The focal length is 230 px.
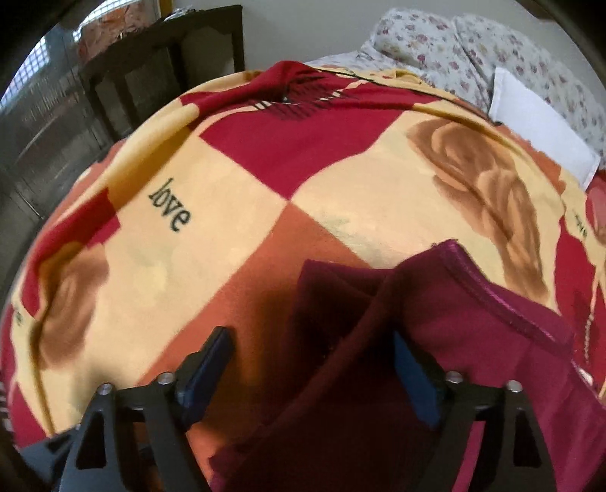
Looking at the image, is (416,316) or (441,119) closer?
(416,316)

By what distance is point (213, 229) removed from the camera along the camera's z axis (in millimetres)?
137

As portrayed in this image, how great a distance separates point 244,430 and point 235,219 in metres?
0.124

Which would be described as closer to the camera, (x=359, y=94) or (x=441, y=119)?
(x=441, y=119)

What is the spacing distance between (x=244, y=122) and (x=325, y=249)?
145mm

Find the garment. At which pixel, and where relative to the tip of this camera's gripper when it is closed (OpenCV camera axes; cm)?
(474,341), offset (8.6, 0.1, -3.7)

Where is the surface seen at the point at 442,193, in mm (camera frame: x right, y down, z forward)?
(99, -53, 141)

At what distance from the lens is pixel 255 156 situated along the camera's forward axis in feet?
0.494

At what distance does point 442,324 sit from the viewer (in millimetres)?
98

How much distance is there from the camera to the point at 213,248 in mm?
134

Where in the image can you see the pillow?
(538, 125)

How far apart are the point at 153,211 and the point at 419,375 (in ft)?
0.621

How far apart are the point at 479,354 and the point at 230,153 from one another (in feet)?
0.669

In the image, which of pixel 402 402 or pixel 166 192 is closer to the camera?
pixel 402 402

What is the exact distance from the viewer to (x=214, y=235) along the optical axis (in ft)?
0.447

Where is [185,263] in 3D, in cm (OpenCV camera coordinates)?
(-7.4, -0.3, 13.1)

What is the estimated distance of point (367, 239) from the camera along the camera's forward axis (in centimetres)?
12.1

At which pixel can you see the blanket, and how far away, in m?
(341,197), 0.130 m

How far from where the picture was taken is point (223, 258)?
0.132m

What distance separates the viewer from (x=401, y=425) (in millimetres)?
86
